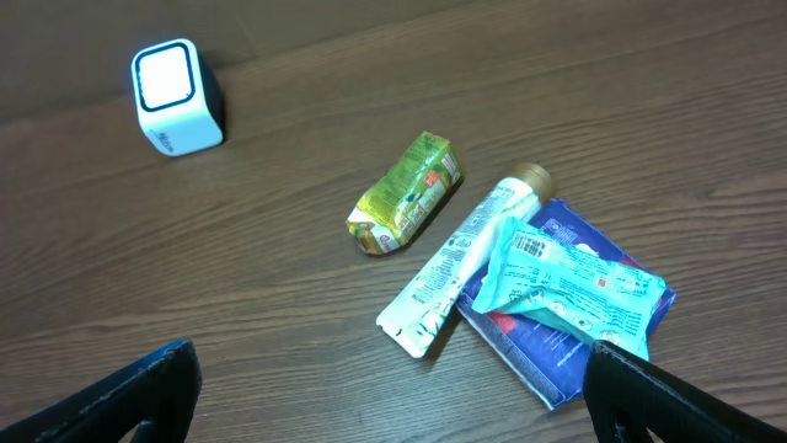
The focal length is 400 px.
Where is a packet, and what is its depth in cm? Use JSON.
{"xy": [395, 207], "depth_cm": 38.9}
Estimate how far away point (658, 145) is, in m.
0.42
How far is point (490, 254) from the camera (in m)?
0.34
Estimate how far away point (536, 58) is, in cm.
51.2
